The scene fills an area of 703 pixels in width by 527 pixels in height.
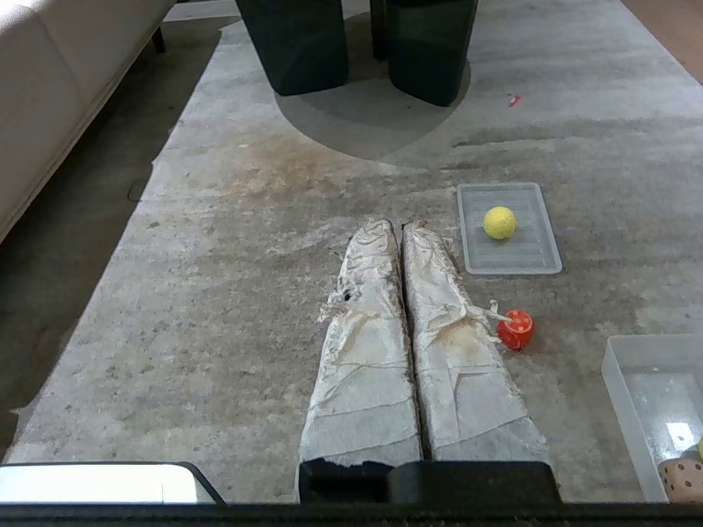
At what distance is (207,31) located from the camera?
1.892 meters

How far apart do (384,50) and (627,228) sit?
3.211ft

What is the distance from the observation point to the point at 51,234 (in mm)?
1141

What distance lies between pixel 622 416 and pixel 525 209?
476 mm

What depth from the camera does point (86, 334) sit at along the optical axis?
927 millimetres

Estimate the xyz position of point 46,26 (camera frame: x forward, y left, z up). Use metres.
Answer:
(1.047, 0.674, 0.524)

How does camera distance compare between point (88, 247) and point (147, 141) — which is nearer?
point (88, 247)

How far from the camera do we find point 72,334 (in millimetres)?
928

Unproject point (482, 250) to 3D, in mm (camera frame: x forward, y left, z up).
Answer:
(962, -268, 26)

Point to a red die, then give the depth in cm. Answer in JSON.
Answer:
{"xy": [517, 330], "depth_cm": 77.5}

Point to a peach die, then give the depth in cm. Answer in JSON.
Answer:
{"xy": [687, 481], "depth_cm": 59.8}

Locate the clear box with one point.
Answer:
[627,380]

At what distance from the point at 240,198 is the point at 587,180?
2.690ft

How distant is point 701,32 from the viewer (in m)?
1.504

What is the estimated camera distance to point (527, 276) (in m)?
0.907

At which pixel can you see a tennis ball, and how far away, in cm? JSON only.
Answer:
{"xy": [499, 223], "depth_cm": 93.7}

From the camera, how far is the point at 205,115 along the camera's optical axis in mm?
1448

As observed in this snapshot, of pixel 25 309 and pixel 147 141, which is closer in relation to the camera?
pixel 25 309

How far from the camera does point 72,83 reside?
1.138 metres

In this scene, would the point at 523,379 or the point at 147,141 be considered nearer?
the point at 523,379

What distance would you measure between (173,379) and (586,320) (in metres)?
0.741
